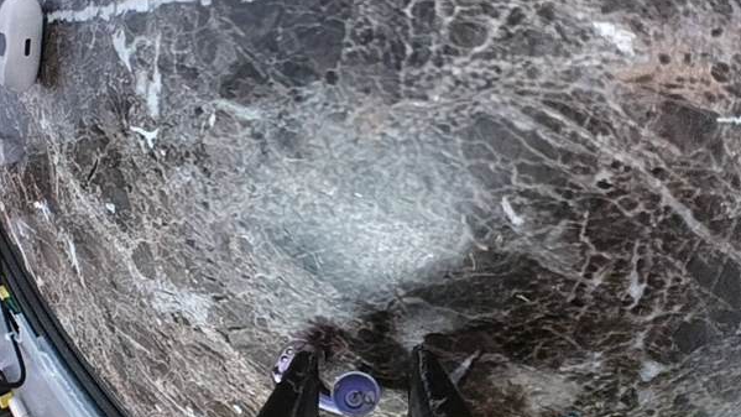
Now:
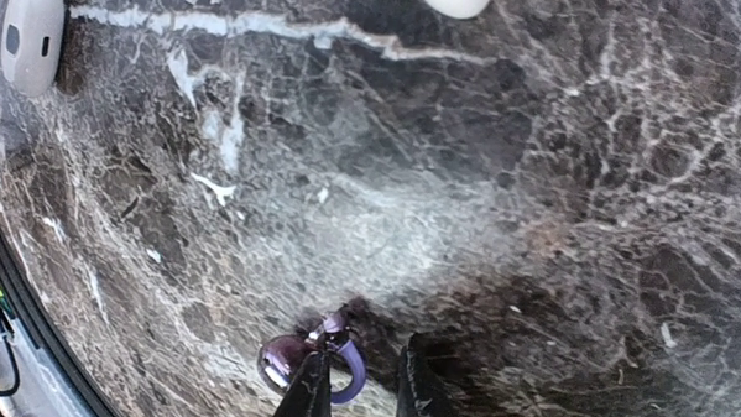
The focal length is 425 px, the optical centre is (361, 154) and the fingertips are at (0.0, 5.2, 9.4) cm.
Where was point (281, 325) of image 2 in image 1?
[196, 246]
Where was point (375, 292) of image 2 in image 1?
[254, 197]
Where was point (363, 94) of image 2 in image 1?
[231, 33]
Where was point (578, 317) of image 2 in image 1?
[414, 197]
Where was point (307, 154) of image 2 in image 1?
[200, 89]
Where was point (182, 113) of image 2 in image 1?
[123, 79]
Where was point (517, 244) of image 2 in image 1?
[348, 132]
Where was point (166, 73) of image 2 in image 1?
[112, 50]
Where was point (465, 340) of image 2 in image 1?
[325, 233]
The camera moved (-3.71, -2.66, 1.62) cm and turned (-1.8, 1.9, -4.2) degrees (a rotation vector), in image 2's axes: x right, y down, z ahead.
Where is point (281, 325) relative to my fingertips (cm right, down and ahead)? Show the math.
Same point in image 1: (196, 246)
Lens distortion: small
Corrected for the turn = (196, 246) rotated by (1.8, -1.9, 4.2) degrees = (175, 220)
Disparity in x = 175 - 281 = -106 px
Pixels from centre = 175 - 361 = -186 px
Depth = (focal length * move right - pixels from centre * move ahead) / disparity = (425 * (-3.71) - (-186) * 1.62) / (-106) = (-1576.75 - (-301.32)) / (-106) = -1275.43 / (-106) = 12.0 cm
Right of the camera ≈ -2.5 cm
Down from the camera ≈ 5.2 cm
From the fingertips = (right, down, depth) - fingertips = (-2.5, 5.2, 12.0) - (0.0, 5.2, 9.4) = (-2.5, 0.0, 2.6) cm
Between the fingers? no
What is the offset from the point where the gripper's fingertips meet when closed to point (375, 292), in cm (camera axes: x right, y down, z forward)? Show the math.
Same point in image 1: (254, 197)
Lens distortion: small
Corrected for the turn = (254, 197) rotated by (1.8, -1.9, 4.2) degrees = (237, 175)
Disparity in x = 237 - 375 = -138 px
Pixels from centre = 237 - 361 = -124 px
Depth = (focal length * move right - pixels from centre * move ahead) / disparity = (425 * (-3.71) - (-124) * 1.62) / (-138) = (-1576.75 - (-200.88)) / (-138) = -1375.87 / (-138) = 10.0 cm
Right of the camera ≈ 0.3 cm
Down from the camera ≈ 3.4 cm
From the fingertips = (right, down, depth) - fingertips = (0.3, 3.4, 10.0) - (0.0, 5.2, 9.4) = (0.3, -1.8, 0.6) cm
Between the fingers? maybe
